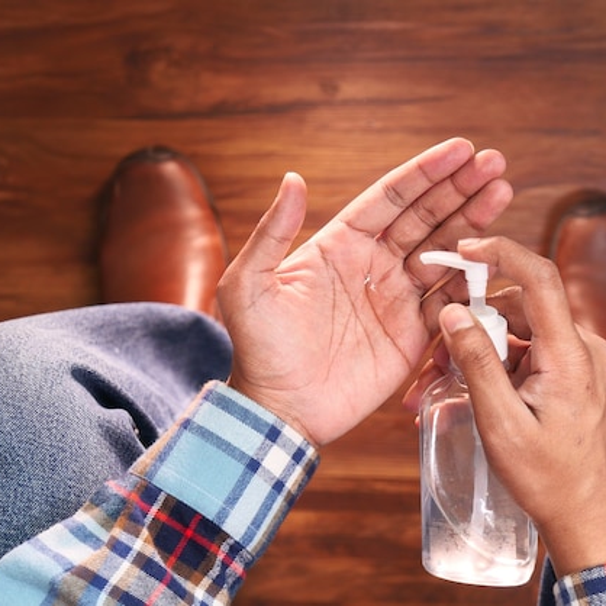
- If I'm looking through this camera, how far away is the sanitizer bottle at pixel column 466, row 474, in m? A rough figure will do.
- 0.70 m.
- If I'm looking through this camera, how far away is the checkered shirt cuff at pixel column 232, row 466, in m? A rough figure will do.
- 0.67 m.
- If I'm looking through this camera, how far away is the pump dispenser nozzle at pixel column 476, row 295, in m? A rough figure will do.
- 0.64 m.
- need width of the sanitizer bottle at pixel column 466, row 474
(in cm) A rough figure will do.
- 5 cm.
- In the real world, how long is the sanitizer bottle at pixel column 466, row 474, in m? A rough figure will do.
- 0.18 m.
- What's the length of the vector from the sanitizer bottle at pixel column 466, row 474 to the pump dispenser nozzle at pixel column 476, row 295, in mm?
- 111 mm.
